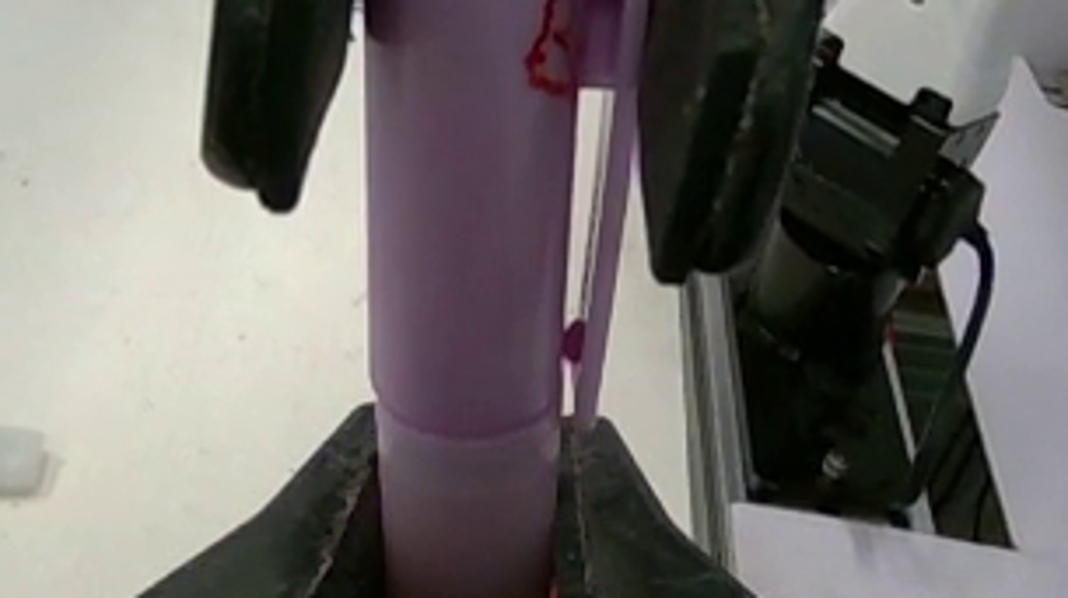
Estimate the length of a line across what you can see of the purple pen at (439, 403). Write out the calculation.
Actual span ≈ 1.4 cm
Opposite edges: (375, 400), (557, 409)
Span in the image = sqrt((557 - 375)^2 + (409 - 400)^2) = 182 px
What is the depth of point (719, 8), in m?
0.077
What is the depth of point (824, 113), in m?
0.519
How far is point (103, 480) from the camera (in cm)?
49.8
